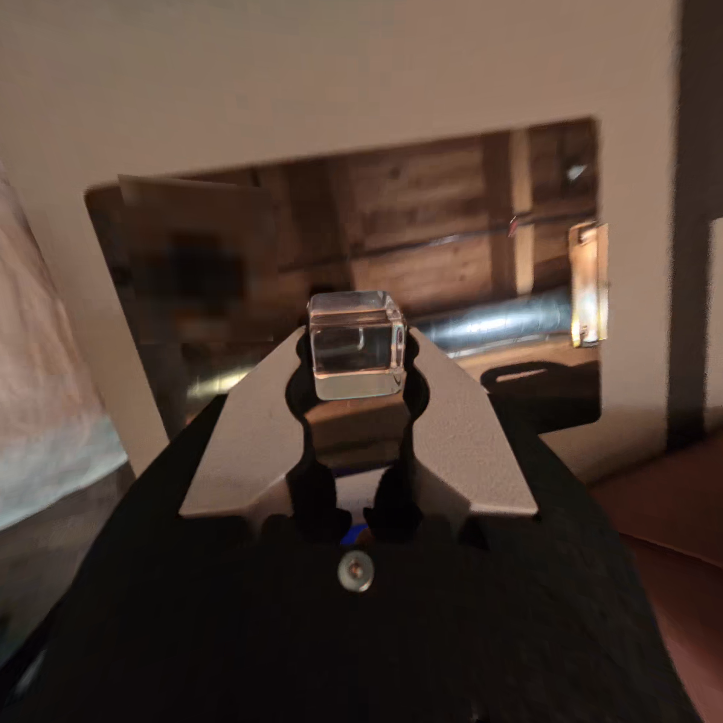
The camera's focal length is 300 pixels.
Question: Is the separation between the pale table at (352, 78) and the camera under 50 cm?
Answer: yes

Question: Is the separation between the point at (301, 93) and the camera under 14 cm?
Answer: no

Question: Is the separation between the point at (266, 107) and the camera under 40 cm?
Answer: yes

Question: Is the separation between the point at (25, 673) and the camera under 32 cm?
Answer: no

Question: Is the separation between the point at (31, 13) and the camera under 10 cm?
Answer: no

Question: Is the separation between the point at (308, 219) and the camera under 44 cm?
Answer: yes

